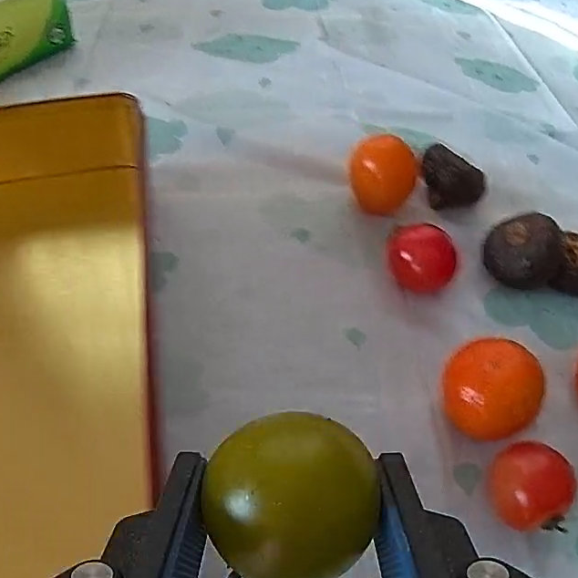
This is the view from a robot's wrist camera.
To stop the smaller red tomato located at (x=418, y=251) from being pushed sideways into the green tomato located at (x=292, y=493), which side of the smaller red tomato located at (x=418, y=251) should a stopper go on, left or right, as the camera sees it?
left
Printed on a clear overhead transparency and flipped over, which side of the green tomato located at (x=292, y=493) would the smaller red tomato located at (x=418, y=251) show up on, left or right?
left
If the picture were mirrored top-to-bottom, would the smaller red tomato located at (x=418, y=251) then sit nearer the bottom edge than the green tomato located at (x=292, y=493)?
yes
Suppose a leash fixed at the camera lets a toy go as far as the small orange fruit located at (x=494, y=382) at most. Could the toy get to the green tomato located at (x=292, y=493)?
yes
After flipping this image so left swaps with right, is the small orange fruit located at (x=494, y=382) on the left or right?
left
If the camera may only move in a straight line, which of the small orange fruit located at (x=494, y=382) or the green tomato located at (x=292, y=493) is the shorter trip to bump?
the green tomato
